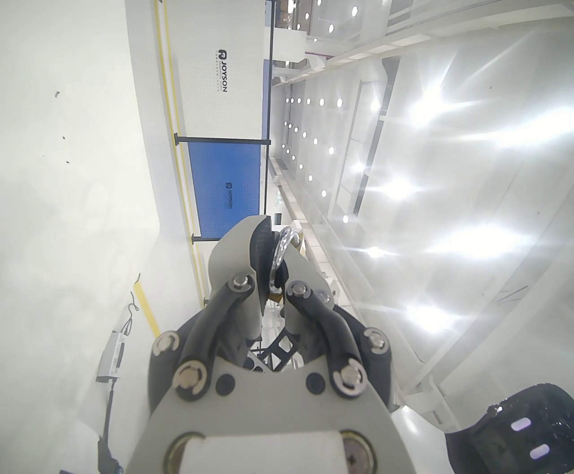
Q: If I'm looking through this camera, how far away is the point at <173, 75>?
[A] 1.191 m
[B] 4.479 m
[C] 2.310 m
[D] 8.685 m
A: C
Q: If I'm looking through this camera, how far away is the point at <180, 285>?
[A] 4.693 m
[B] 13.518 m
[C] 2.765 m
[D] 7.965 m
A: C
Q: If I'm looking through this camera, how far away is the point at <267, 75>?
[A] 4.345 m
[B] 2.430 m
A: B
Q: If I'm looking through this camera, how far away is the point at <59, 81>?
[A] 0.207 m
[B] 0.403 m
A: A
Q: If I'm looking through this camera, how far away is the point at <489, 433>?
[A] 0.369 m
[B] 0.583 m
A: A
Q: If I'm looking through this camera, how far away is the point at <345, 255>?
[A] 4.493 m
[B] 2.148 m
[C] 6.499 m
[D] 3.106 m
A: C
